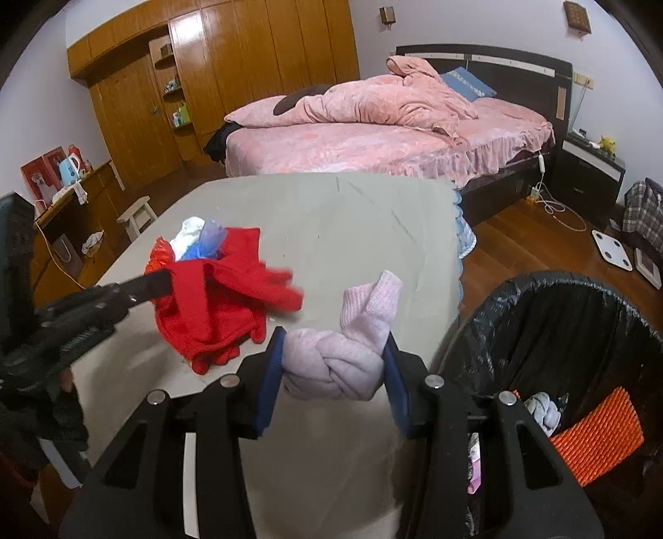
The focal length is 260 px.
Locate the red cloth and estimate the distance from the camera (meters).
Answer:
(216, 315), 0.203 meters

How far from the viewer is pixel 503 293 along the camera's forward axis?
0.182 meters

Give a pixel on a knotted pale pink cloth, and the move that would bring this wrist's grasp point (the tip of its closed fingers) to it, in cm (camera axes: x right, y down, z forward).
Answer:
[332,361], offset (-0.1, -0.1, -3.2)

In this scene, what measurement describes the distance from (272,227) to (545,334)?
373 mm

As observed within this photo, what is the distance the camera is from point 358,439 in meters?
0.144

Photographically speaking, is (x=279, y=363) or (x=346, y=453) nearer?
(x=279, y=363)

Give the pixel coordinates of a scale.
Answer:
[611,249]

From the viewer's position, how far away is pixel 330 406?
0.540 feet

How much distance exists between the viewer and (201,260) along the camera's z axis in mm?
179

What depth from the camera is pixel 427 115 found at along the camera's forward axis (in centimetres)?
80.4

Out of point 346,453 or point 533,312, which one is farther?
point 533,312

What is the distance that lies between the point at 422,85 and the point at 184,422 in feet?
4.912

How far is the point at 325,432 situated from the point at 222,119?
3.226 m

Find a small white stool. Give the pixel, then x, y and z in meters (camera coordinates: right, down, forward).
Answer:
(139, 216), at (-1.437, -0.415, 1.454)

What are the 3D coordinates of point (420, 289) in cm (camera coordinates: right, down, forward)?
(8.3, 1.7, 23.1)

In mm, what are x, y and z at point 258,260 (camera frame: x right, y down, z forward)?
(-87, -14, 289)

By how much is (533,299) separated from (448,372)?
0.129 m

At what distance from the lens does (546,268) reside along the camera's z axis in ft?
2.664

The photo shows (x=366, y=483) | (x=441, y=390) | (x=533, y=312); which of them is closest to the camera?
(x=441, y=390)

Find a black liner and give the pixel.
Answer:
(560, 282)

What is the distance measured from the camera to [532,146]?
972mm

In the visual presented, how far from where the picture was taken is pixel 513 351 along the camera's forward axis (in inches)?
8.16
